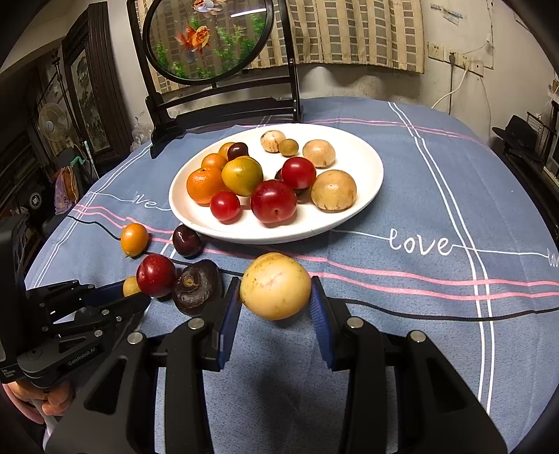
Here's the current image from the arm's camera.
### please estimate depth for point column 339, row 291
0.152 m

### How far do you reckon point column 317, row 382 is from point column 383, row 316?
0.064 m

### how about point column 388, row 145, is it farther than 0.5 m from the camera
nope

### Which of the two, point column 359, row 108 or point column 208, row 128, is further from the camera?
point column 208, row 128

### Need to know if point column 271, row 221 is further from the camera than point column 383, row 316.
yep

